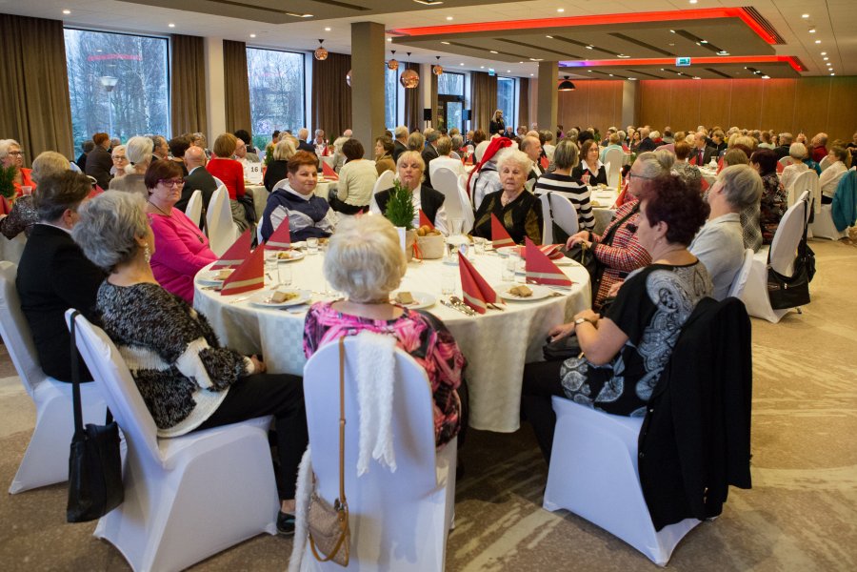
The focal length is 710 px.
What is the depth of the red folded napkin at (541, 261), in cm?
295.7
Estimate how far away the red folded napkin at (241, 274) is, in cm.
285.0
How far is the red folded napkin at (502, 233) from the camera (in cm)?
367.4
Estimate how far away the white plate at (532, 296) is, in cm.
284.0
